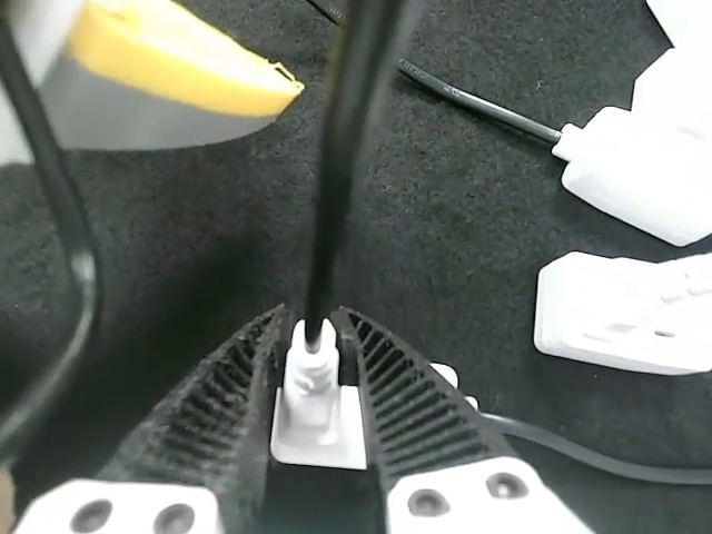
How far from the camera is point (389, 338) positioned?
0.390 ft

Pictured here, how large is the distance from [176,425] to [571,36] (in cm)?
19.3

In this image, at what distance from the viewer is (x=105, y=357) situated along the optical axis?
14.7cm

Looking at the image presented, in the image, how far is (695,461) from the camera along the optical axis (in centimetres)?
15.7

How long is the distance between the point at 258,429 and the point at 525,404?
0.094m

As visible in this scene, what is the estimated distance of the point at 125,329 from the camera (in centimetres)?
15.0

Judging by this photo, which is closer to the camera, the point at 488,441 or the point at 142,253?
the point at 488,441

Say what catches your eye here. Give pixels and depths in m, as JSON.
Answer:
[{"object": "cloth", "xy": [445, 223], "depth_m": 0.169}, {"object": "white plug", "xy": [314, 406], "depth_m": 0.122}, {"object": "white socket", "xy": [623, 315], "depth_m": 0.135}]

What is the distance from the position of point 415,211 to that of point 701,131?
10.0cm

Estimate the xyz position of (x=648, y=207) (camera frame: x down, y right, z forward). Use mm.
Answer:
(-17, 95, 162)

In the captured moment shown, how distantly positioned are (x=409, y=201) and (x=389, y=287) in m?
0.030

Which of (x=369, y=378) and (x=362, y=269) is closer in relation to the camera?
(x=369, y=378)

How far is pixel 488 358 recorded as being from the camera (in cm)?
15.9

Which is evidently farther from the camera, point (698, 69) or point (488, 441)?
point (698, 69)

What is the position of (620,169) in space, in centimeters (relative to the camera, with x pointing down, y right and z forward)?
(-2.8, 8.6, 16.1)

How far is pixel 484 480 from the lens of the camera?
0.078m

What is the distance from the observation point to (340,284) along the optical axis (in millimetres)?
160

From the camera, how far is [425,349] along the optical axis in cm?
15.7
